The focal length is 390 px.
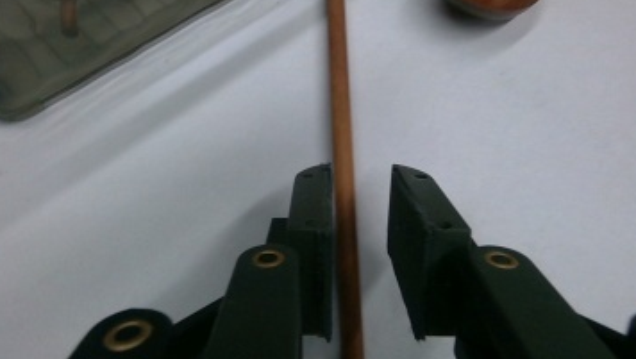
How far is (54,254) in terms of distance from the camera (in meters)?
0.112

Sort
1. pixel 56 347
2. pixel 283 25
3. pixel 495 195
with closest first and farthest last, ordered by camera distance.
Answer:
1. pixel 56 347
2. pixel 495 195
3. pixel 283 25

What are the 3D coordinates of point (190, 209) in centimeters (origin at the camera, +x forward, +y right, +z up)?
(11.9, -3.9, -0.9)

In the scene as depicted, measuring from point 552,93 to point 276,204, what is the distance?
0.368ft

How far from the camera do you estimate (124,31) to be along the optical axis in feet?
0.429

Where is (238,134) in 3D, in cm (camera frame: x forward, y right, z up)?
(13.1, -2.7, 1.5)

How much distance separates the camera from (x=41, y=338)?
0.103 metres

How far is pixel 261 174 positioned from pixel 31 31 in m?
0.077

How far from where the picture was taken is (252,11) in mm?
154

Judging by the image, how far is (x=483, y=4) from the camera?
0.467 ft

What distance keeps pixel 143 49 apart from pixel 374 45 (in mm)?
87

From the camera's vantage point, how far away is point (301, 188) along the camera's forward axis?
3.50 inches

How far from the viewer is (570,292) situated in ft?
0.373

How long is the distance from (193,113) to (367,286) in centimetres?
8.1

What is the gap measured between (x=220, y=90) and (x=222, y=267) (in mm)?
63

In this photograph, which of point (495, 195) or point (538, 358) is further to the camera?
point (495, 195)

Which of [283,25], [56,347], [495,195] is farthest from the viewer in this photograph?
[283,25]

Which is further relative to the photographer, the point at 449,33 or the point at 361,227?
the point at 449,33

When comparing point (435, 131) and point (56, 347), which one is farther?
point (435, 131)

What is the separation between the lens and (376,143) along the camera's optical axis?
5.17 inches

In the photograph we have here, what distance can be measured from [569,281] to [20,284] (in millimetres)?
158

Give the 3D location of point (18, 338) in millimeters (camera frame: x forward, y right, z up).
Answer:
(103, -78, -42)

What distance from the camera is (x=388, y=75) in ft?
0.472
